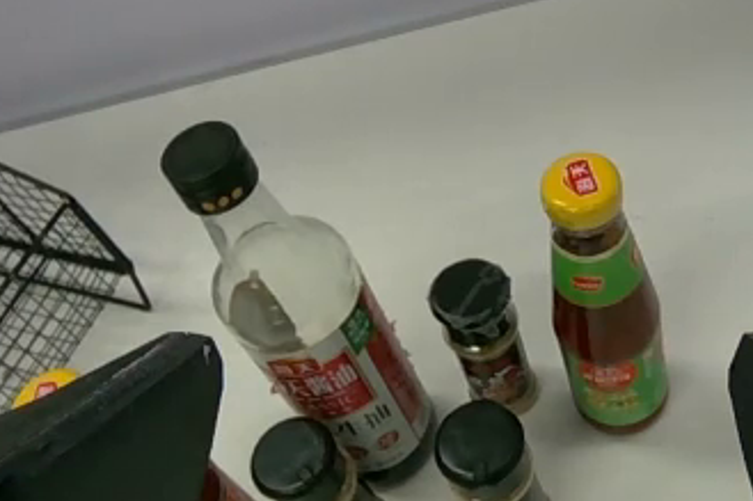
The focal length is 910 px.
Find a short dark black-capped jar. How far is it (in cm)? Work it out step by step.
Pixel: (481, 449)
Opposite edges: (461, 497), (531, 462)
Size in the image = √((531 − 461)² + (497 − 462)²) = 78 px
True size ≈ 3.4 cm
Depth = focal length × true size / size in the image = 910 × 3.4 / 78 = 39.7 cm
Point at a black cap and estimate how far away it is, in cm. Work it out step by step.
Pixel: (211, 172)
Opposite edges: (186, 132), (234, 204)
Size in the image = √((234 − 186)² + (204 − 132)²) = 87 px
True size ≈ 3.3 cm
Depth = focal length × true size / size in the image = 910 × 3.3 / 87 = 34.5 cm
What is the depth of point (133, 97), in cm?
79.8
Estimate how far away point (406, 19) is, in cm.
77.6
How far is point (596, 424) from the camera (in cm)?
49.4
